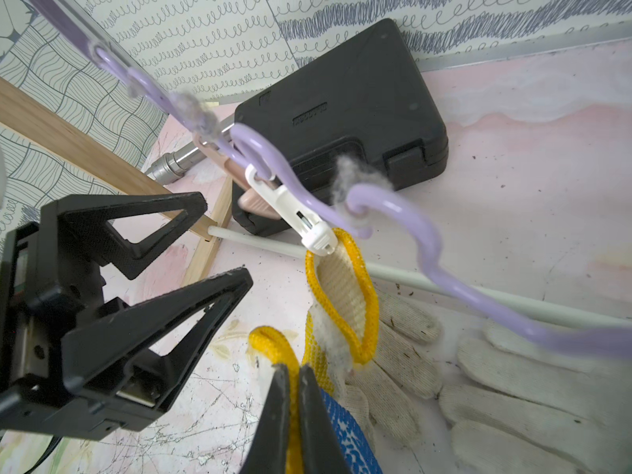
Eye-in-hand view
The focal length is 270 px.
In this image, the depth of the surface at (296, 379) is roughly 9 cm.
As for the surface at (23, 67) and the surface at (580, 262), the farther away is the surface at (23, 67).
The surface at (270, 37) sits 40 cm from the camera.
The z-distance from the camera to the surface at (87, 371) is 9 cm.
A straight line from the surface at (87, 371) to the surface at (296, 379) would be 8 cm long.
The distance from the camera to the surface at (140, 164) is 60 cm.
The distance from the surface at (270, 37) to the surface at (401, 430) is 49 cm.
